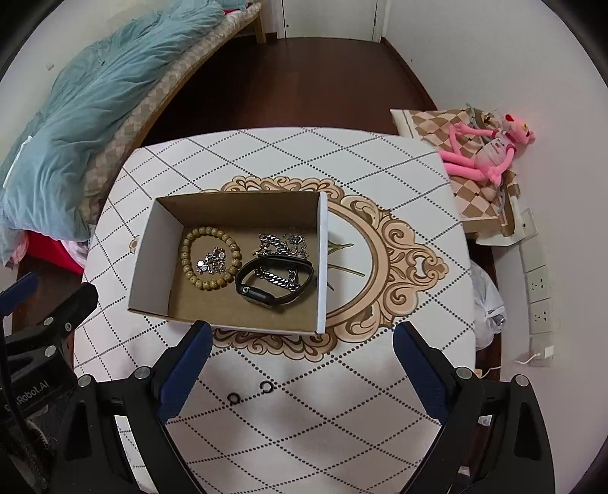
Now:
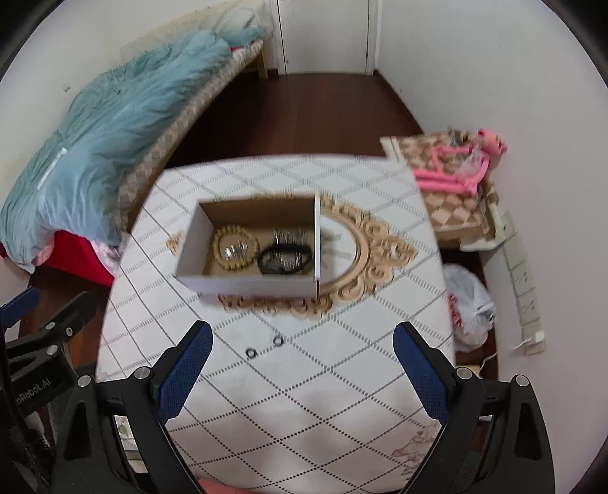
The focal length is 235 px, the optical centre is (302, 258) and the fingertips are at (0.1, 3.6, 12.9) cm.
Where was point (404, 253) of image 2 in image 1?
[432, 270]
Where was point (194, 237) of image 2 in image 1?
[150, 251]
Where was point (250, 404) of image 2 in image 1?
[238, 451]
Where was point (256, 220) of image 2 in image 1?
[238, 219]
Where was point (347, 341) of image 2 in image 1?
[354, 388]
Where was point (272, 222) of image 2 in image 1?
[260, 221]
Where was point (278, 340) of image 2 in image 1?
[267, 386]
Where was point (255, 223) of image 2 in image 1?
[238, 222]
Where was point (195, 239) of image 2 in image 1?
[152, 253]
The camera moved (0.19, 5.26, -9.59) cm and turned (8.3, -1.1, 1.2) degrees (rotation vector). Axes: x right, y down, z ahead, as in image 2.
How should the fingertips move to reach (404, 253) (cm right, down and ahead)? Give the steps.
In image 1: (432, 270)
Lens distortion: large, but it has little effect on this depth
With the camera's turn undone = (432, 270) rotated by (-8.3, 1.1, -1.2) degrees = (441, 302)
Disparity in y = 302 − 253 = 49 px
Pixels from centre = 302 − 258 = 44 px
Depth = (focal length × move down − pixels from centre × move ahead) / disparity = (235 × 5.26 − 44 × (-9.59)) / 49 = (1236.1 − (-421.96)) / 49 = 1658.06 / 49 = 33.8 cm
Right of the camera ≈ 15.8 cm
Down from the camera ≈ -0.8 cm
Offset = (right, down, depth) − fingertips = (15.8, -0.8, 33.8) − (0.1, 3.6, 12.9) = (15.7, -4.4, 20.9) cm
Between the fingers? no
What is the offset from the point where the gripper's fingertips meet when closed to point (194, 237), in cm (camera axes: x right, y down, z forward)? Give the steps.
In image 1: (150, 251)
Lens distortion: large, but it has little effect on this depth
With the camera's turn undone = (150, 251) rotated by (-8.3, 1.1, -1.2) degrees = (156, 288)
Disparity in y = 288 − 237 = 51 px
Pixels from centre = 288 − 258 = 30 px
Depth = (focal length × move down − pixels from centre × move ahead) / disparity = (235 × 5.26 − 30 × (-9.59)) / 51 = (1236.1 − (-287.7)) / 51 = 1523.8 / 51 = 29.9 cm
Right of the camera ≈ -14.9 cm
Down from the camera ≈ -2.8 cm
Offset = (right, down, depth) − fingertips = (-14.9, -2.8, 29.9) − (0.1, 3.6, 12.9) = (-15.0, -6.4, 17.0) cm
Between the fingers? no
